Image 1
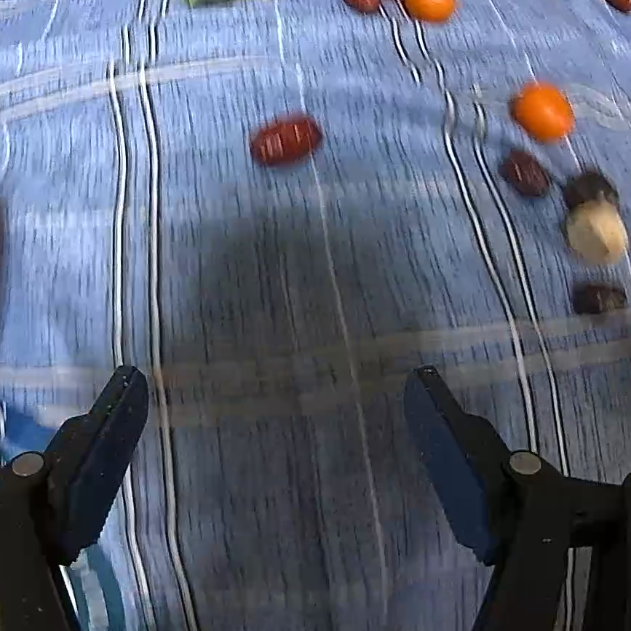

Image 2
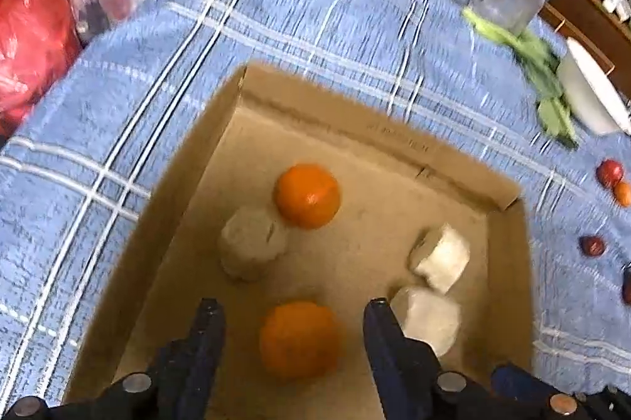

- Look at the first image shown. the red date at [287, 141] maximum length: 0.033 metres.
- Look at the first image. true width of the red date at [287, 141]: 0.022 metres.
